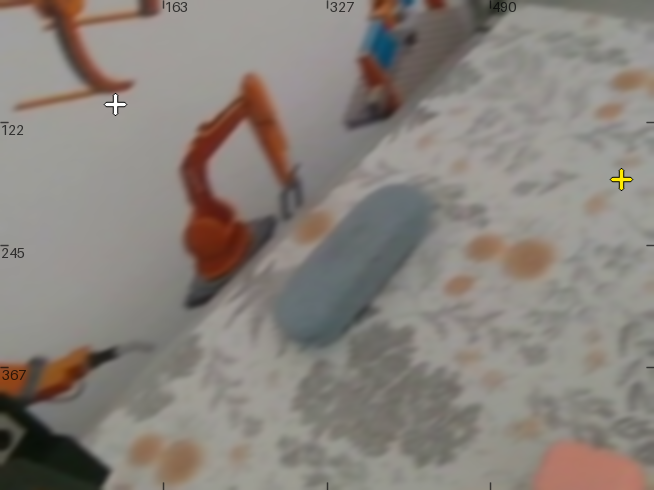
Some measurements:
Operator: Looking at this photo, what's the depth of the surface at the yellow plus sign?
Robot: roughly 66.1 cm
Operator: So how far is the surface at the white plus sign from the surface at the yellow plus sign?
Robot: roughly 42.3 cm
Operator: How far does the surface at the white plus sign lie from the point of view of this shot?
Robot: roughly 74.8 cm
